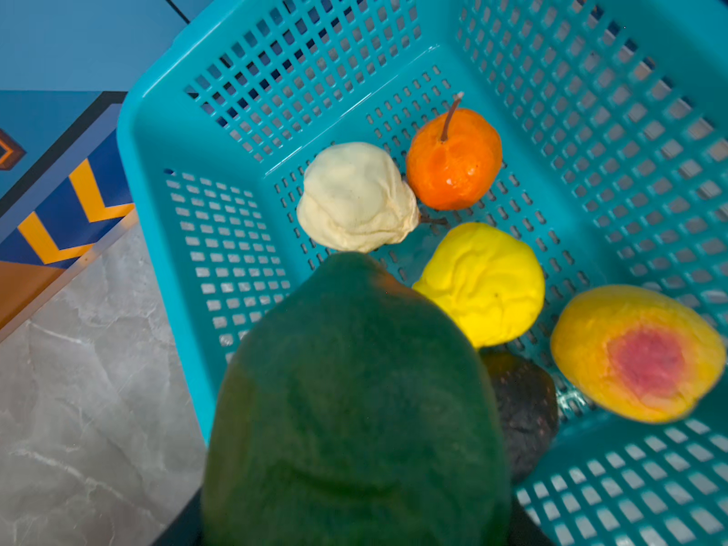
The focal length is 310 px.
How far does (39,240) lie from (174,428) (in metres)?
0.262

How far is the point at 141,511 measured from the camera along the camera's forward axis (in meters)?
0.286

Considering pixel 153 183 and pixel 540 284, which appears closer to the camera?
pixel 540 284

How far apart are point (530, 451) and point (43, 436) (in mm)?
488

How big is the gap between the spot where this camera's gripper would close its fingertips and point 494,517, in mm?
48

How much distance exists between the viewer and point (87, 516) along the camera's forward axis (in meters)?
0.305

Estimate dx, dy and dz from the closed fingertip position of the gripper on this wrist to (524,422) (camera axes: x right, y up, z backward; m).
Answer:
(0.082, -0.020, -0.060)

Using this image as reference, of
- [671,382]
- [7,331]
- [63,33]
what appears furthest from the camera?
[7,331]

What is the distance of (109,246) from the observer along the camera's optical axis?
1.127ft

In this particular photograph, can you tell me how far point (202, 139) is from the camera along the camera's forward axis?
0.231m

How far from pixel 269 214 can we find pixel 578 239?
238mm

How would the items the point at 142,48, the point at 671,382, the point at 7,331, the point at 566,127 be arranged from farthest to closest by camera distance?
the point at 7,331
the point at 142,48
the point at 566,127
the point at 671,382

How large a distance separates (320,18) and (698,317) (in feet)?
0.876

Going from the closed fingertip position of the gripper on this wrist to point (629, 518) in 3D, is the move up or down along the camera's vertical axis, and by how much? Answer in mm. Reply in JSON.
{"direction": "down", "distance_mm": 54}

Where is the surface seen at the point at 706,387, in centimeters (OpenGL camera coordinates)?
(15.3, -4.8, -14.2)

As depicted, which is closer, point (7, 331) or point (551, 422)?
point (551, 422)

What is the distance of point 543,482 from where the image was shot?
0.595 ft

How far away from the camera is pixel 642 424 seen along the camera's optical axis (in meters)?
0.179

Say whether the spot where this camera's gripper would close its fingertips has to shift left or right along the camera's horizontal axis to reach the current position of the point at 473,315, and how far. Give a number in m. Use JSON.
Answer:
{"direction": "right", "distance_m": 0.059}

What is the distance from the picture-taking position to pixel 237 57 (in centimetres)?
20.5

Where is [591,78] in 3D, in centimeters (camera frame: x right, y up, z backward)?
(11.3, 9.0, -15.4)

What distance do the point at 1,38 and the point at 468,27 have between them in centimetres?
32.8

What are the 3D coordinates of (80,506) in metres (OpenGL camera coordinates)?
(-0.291, -0.224, -0.309)

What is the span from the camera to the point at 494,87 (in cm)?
22.1

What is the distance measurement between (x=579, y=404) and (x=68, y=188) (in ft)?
1.589

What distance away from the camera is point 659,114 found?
135 millimetres

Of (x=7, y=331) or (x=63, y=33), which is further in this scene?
(x=7, y=331)
